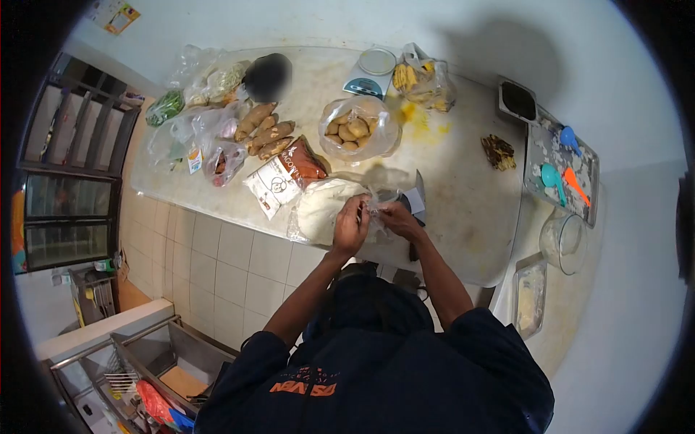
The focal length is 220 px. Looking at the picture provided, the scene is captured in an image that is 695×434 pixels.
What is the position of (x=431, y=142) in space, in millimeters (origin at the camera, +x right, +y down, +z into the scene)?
(262, -278, 669)

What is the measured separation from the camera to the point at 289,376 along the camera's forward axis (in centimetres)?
23.2

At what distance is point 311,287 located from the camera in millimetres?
418

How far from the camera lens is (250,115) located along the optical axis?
25.31 inches

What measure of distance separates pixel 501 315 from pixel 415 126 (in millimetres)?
753

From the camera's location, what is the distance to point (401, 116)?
0.673 m

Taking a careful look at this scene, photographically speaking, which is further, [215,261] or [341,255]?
[215,261]

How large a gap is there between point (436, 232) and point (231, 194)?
71.7 cm

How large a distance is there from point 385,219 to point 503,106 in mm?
570

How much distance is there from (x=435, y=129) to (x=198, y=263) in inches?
75.60

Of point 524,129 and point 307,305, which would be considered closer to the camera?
point 307,305

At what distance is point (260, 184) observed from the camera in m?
0.639

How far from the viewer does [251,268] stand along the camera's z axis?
1.482m

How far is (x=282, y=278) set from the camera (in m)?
1.487

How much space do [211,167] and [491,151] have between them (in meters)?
0.926

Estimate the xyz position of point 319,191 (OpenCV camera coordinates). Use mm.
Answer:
(-99, -106, 666)

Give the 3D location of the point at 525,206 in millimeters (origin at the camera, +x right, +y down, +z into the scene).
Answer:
(644, -75, 642)

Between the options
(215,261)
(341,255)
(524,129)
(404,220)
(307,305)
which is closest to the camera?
(307,305)

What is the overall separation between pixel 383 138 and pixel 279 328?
0.429 m

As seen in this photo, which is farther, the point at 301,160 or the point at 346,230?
the point at 301,160

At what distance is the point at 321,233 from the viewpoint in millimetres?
669

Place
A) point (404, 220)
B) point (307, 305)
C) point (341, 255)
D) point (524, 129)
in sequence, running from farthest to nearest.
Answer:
1. point (524, 129)
2. point (404, 220)
3. point (341, 255)
4. point (307, 305)

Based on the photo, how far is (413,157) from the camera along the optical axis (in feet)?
2.221
